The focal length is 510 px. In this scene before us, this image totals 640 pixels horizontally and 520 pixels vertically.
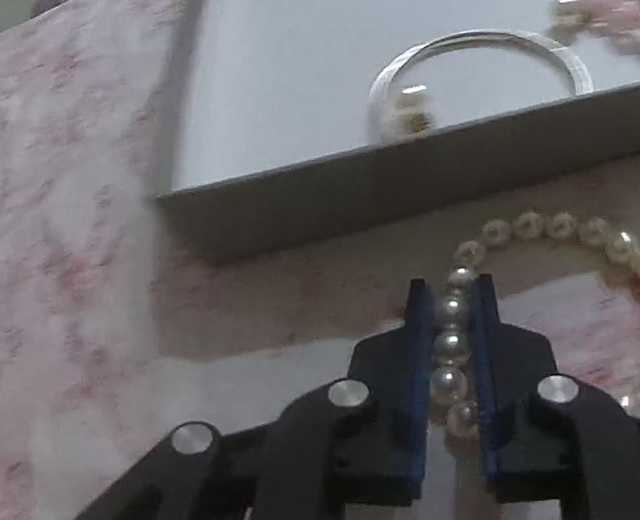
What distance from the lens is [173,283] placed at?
15.5cm

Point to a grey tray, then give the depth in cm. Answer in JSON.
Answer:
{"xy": [370, 194], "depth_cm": 12.8}

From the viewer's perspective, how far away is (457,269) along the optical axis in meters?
0.127

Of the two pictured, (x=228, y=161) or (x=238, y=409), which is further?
(x=228, y=161)

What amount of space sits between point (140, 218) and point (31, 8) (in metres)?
1.225

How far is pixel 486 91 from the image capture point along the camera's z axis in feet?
0.518

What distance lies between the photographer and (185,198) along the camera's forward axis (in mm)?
123

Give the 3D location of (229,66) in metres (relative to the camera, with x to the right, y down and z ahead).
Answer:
(-0.042, -0.080, 0.204)

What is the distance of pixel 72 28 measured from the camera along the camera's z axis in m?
0.280

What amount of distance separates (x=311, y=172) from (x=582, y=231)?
7.4cm

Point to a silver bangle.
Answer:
(477, 46)

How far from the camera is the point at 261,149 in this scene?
172mm

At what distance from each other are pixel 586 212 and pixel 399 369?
0.078 meters

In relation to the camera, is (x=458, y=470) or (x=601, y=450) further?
(x=458, y=470)

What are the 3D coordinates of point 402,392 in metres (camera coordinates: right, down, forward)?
(0.013, 0.023, 0.084)

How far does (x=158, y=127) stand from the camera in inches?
5.69

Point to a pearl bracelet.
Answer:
(626,252)

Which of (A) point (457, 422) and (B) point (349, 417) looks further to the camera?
(A) point (457, 422)

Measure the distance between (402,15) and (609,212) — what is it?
123 mm

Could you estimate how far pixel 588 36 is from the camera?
15.9 centimetres
